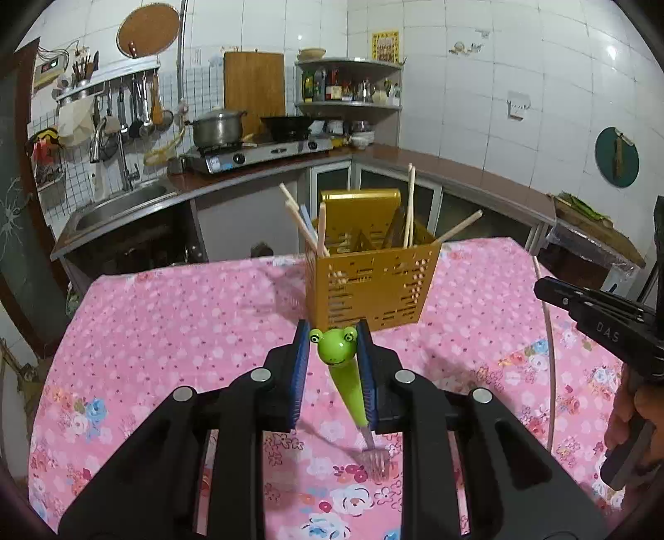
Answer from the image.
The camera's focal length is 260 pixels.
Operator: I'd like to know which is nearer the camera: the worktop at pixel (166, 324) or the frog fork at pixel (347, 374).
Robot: the frog fork
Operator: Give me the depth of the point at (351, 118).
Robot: approximately 174.4 centimetres
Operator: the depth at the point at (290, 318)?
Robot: approximately 35.2 centimetres
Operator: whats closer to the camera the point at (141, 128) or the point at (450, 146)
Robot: the point at (141, 128)
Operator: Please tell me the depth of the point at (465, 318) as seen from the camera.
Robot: approximately 35.1 centimetres
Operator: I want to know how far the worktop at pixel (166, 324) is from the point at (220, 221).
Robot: approximately 79.9 centimetres
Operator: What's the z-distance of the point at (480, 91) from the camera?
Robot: approximately 111.4 centimetres
